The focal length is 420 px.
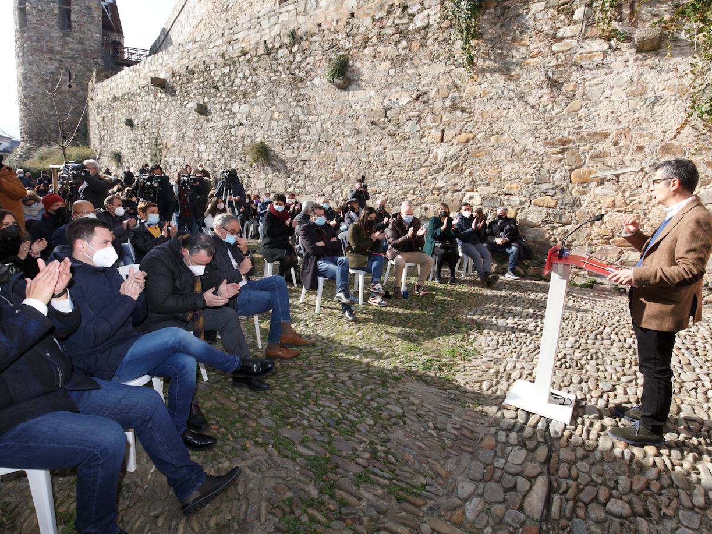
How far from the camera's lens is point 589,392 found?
3.26 metres

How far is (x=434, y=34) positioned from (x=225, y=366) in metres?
7.37

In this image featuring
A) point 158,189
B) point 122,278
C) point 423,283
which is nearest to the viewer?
point 122,278

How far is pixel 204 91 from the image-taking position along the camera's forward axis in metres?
11.5

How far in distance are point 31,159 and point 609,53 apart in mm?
23405

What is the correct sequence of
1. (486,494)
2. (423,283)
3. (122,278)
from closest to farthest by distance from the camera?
(486,494), (122,278), (423,283)

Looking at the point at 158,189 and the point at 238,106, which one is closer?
the point at 158,189

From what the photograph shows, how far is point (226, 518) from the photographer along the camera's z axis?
6.35 ft

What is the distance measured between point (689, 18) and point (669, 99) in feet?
3.30

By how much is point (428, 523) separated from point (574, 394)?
1.73m

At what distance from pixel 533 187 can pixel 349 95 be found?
13.7ft

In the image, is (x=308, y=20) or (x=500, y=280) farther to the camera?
(x=308, y=20)

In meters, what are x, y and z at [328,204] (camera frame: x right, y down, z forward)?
(-0.40, -0.90, 6.00)

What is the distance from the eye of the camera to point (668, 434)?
2.78 m

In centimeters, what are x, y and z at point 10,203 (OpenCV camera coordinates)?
(-383, -70, 453)

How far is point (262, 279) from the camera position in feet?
12.5

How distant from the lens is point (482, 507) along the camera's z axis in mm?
2154

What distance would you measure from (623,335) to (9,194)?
671 centimetres

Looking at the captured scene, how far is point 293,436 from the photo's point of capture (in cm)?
252

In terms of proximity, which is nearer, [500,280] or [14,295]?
[14,295]

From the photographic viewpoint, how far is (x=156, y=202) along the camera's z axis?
24.8 ft

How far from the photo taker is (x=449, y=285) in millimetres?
6503

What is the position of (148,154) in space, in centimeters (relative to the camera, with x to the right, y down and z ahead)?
(-690, -374, 1377)
